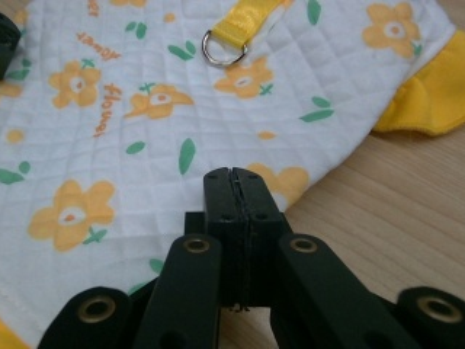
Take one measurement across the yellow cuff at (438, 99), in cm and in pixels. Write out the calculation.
Physical size ≈ 2.8 cm
Edges: (414, 75), (461, 123)
Apparent size = √((461 − 414)² + (123 − 75)²) = 67 px
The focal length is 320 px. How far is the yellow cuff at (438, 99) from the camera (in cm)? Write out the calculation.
Depth = focal length × physical size ÷ apparent size = 320 × 2.8 ÷ 67 = 13.4 cm
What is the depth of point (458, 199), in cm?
12.4
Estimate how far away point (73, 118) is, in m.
0.149
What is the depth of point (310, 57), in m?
0.144
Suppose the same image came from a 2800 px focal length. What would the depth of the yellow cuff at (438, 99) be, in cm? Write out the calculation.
Depth = focal length × physical size ÷ apparent size = 2800 × 2.8 ÷ 67 = 117.0 cm
